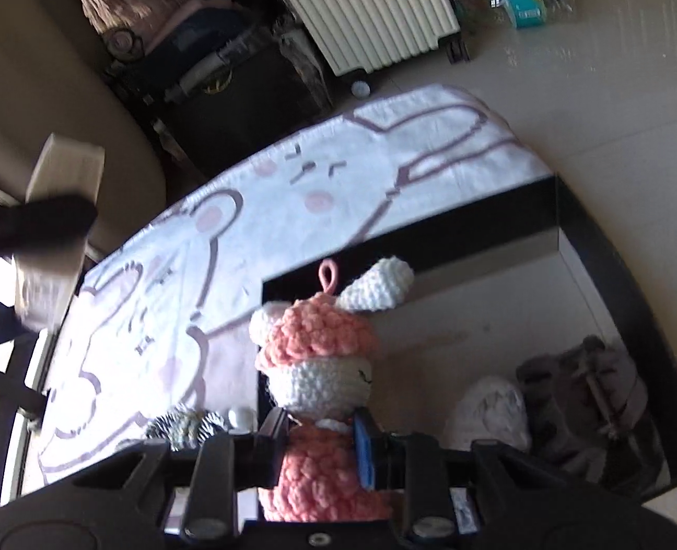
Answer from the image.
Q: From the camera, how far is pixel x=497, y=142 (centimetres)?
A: The range from the camera to pixel x=497, y=142 is 34.0 centimetres.
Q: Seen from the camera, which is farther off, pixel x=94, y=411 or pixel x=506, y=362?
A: Between pixel x=94, y=411 and pixel x=506, y=362, the one lying at greater depth is pixel x=94, y=411.
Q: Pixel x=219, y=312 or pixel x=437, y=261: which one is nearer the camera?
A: Between pixel x=437, y=261 and pixel x=219, y=312, the nearer to the camera turns out to be pixel x=437, y=261.
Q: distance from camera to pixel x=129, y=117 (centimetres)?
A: Relative to the camera, pixel x=129, y=117 sits at a depth of 92.8 centimetres.
